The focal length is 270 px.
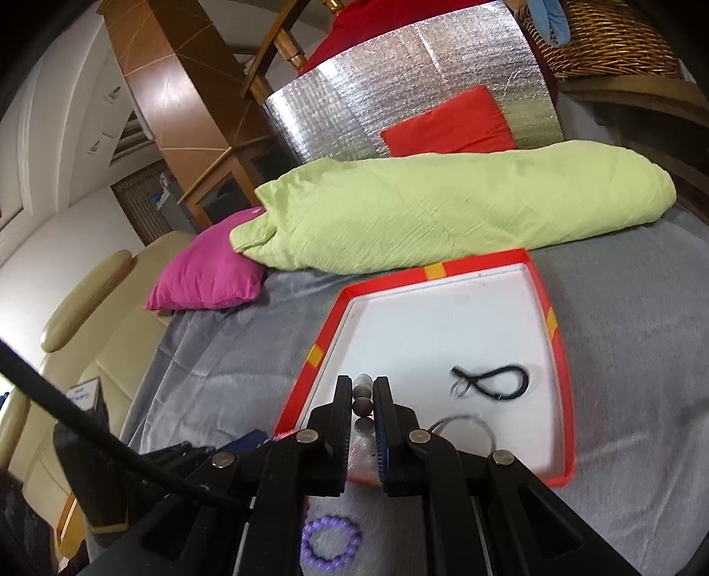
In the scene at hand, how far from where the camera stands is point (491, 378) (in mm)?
214

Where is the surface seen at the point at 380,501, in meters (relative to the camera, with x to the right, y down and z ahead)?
(0.017, 0.152, 0.181)

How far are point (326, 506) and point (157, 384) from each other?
2.046ft

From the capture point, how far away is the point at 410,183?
0.372 metres

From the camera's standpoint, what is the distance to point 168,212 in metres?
3.507

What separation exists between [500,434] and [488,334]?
0.108m

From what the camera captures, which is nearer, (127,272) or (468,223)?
(468,223)

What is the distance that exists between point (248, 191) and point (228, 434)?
863mm

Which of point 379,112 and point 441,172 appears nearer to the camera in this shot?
point 441,172

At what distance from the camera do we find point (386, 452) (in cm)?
7.7

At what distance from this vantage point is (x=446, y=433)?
7.71 inches

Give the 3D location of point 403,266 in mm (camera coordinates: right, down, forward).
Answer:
(71, -75, 431)

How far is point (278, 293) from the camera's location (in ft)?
2.049

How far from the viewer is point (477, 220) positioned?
13.48 inches

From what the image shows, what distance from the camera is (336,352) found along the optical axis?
350 millimetres

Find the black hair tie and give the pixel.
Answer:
(491, 381)

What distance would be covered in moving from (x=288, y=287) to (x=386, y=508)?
0.515m

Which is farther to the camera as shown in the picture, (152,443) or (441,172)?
(152,443)
